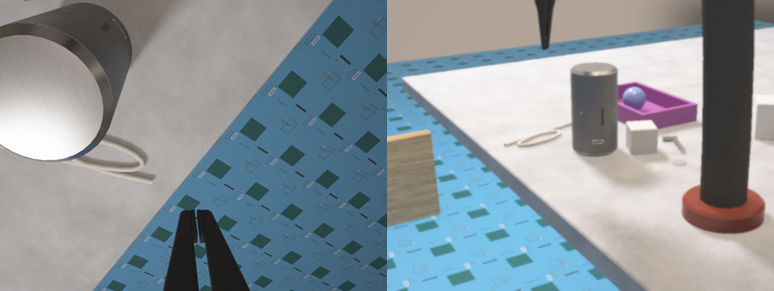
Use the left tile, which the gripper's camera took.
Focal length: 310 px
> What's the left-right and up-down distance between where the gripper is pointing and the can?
left: 0.062m; up: 0.047m
